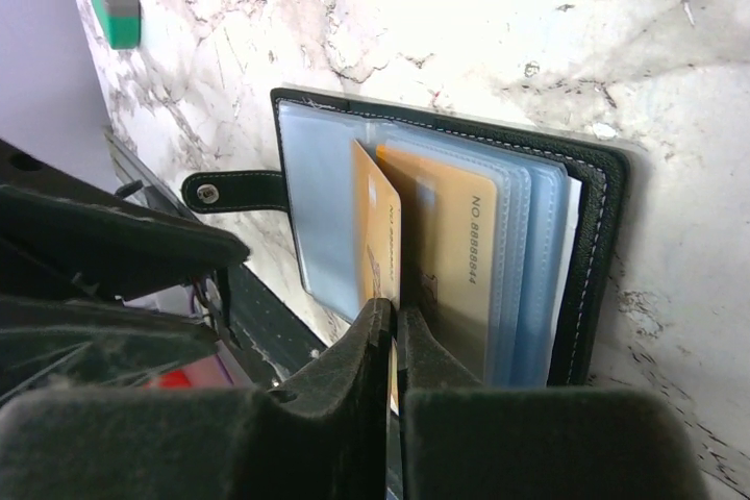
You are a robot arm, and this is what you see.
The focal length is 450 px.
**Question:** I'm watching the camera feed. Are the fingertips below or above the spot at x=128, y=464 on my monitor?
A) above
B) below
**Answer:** A

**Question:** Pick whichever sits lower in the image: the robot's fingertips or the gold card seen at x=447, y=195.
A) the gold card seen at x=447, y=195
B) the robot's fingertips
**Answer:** B

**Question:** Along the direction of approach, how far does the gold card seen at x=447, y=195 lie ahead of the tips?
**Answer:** 0.011 metres

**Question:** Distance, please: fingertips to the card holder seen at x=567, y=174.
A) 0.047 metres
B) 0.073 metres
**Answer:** B

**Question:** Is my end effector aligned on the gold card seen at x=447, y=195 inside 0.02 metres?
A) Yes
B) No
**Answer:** B

